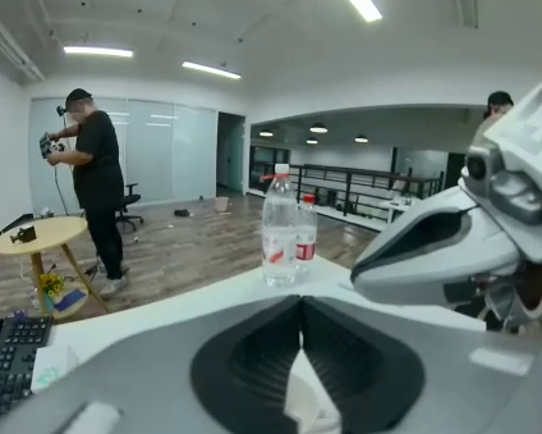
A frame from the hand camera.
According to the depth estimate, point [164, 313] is 0.37 meters from the camera.
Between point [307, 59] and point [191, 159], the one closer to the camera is point [307, 59].
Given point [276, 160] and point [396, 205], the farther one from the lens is point [276, 160].
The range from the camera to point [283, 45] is 3.28 meters.
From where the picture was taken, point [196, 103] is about 4.18 meters away.
